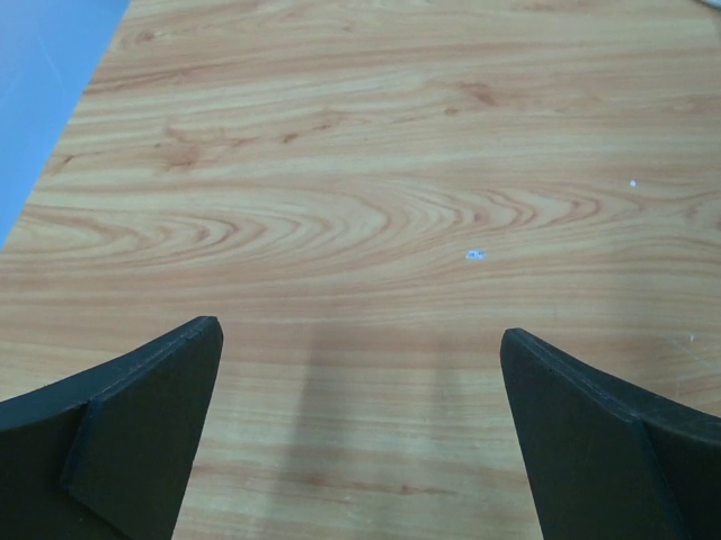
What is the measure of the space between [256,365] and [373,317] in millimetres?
59

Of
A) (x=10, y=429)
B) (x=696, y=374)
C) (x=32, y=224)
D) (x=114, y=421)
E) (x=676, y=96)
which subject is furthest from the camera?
(x=32, y=224)

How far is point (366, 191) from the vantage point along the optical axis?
261 millimetres

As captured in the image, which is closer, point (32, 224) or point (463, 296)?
point (463, 296)

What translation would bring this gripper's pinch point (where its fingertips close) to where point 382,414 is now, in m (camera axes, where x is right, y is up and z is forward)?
(0.009, -0.041, 0.054)

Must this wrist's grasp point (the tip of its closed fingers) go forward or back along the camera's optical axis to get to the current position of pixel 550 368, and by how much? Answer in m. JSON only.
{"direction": "back", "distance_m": 0.038}

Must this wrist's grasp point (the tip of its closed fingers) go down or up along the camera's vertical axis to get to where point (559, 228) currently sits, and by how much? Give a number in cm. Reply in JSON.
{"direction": "up", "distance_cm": 3.9}

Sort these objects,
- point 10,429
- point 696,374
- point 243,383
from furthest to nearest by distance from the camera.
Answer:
point 243,383 → point 696,374 → point 10,429

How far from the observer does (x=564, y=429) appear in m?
0.103

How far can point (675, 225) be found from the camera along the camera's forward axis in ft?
0.705

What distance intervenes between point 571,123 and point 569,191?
0.045m

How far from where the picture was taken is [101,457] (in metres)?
0.083

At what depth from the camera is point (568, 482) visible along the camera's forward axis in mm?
101

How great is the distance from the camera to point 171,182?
0.296 metres

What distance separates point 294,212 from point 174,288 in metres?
0.076

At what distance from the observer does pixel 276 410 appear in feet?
0.701

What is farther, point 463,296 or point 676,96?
point 676,96

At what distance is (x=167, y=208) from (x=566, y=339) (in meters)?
0.226

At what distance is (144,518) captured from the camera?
101mm

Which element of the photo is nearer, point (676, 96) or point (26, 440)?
point (26, 440)

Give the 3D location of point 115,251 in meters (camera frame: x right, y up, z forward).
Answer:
(-0.141, 0.011, 0.280)

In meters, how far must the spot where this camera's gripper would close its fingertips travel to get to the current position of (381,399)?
0.067

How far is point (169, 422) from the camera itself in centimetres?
11.1

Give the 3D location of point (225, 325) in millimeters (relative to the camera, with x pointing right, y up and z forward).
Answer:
(-66, -28, 240)

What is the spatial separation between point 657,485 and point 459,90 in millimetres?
252

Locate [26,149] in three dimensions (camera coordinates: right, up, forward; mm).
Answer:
(-244, 88, 354)

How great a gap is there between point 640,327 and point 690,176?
0.083 metres
